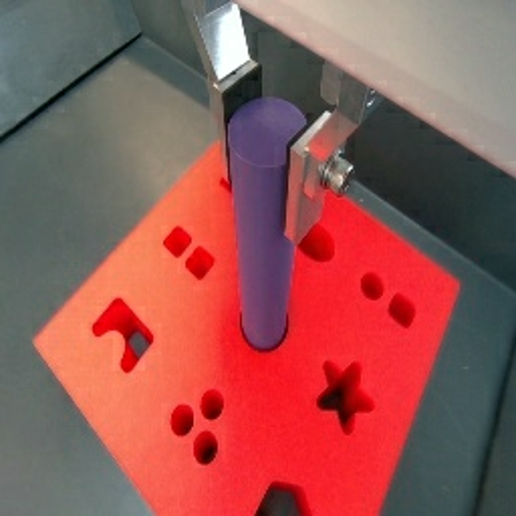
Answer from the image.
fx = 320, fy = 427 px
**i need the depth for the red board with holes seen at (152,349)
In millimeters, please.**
That's 218 mm.

